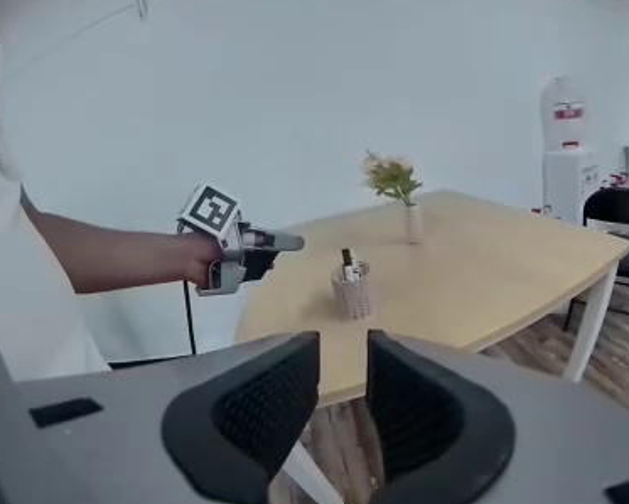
distance from camera to the spot at x=567, y=135 - 1.062 metres
depth of the spot at x=488, y=123 - 1.179 metres
foreground pick, the spot at x=360, y=284 vs the spot at x=161, y=169 - the spot at x=360, y=284
the spot at x=356, y=83 camera depth - 1.072 metres
depth to the spot at x=334, y=32 - 0.972 metres
